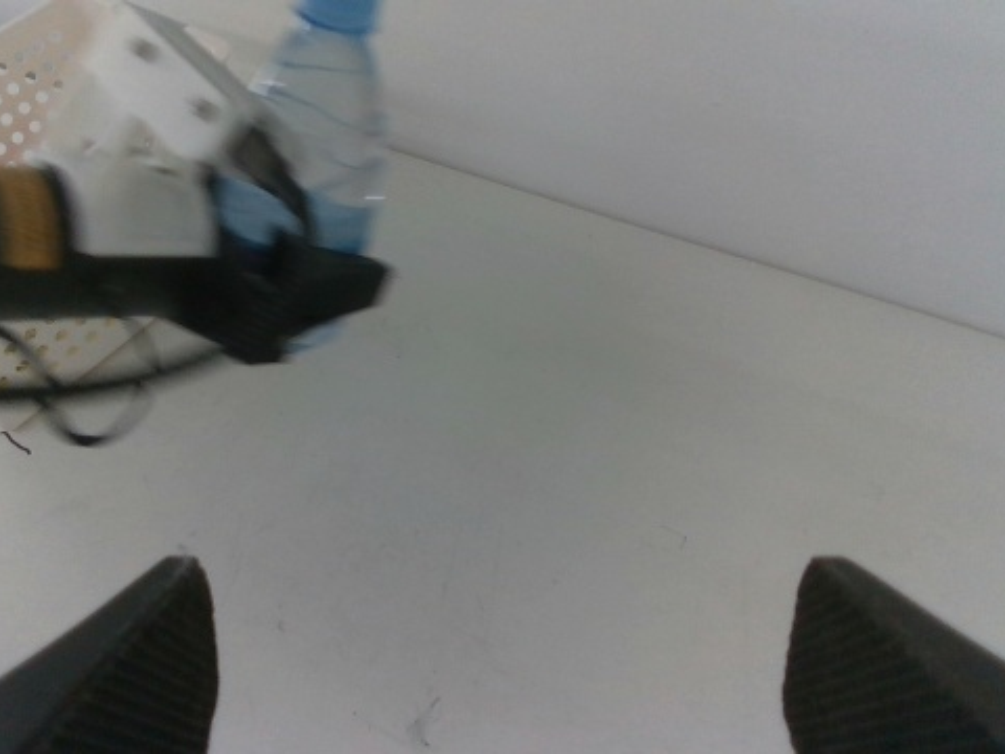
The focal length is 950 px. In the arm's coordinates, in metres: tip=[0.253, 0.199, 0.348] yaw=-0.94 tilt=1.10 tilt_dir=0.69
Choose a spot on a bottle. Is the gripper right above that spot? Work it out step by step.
Bottle: at (317, 82)
Going straight down, the gripper lands: below the image
Error right in the image ≈ -0.065 m
Error up in the image ≈ 0.258 m
Image right, in the arm's axes = (cos(yaw), sin(yaw)) = (cos(-0.94), sin(-0.94)) = (0.590, -0.808)
Image up, in the arm's axes = (-sin(yaw), cos(yaw)) = (0.808, 0.590)
Move = error right * image right + error up * image up = -0.065 * (0.590, -0.808) + 0.258 * (0.808, 0.590) = (0.170, 0.205) m
Goal = tip + move = (0.253, 0.199) + (0.170, 0.205) = (0.423, 0.404) m
Distance to move = sqrt(0.170^2 + 0.205^2) = 0.266 m
Lined up (within 0.02 m)? 0.266 >= 0.02, so no
